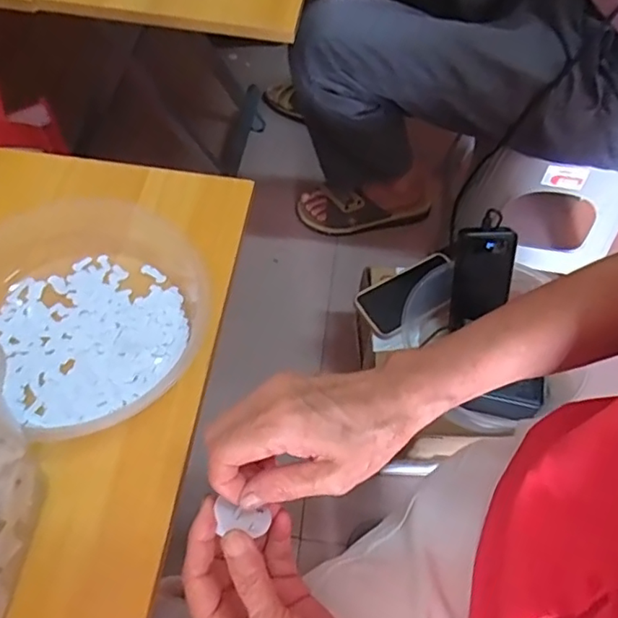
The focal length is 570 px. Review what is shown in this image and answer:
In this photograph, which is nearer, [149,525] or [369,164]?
[149,525]

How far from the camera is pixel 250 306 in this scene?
1.016 meters

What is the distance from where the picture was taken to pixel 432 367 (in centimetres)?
32.7

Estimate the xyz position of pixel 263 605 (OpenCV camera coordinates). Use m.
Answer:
(-0.023, 0.153, 0.292)

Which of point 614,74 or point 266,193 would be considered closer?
point 614,74

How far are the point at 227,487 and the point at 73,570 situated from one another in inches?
4.54

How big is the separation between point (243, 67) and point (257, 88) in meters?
0.051

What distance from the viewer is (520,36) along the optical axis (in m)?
0.733

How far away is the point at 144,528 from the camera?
0.353m

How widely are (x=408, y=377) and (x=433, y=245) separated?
2.800 ft

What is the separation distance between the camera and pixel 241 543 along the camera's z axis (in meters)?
0.303

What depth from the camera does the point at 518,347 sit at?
1.101 ft

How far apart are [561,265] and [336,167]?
1.422ft

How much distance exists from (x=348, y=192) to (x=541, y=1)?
16.92 inches

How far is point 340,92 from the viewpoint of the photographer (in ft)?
2.458

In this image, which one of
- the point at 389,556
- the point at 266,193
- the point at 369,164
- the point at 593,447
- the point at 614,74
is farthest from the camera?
the point at 266,193

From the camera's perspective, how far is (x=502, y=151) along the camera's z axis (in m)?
0.849

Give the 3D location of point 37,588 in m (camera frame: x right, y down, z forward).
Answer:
(-0.157, 0.161, 0.327)

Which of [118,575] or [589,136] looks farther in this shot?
[589,136]

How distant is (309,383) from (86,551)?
0.571 ft

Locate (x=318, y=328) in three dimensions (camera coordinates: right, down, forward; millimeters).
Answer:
(16, 34, 1003)

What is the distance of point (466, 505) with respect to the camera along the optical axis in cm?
42.5

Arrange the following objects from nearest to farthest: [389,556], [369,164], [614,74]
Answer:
[389,556] < [614,74] < [369,164]
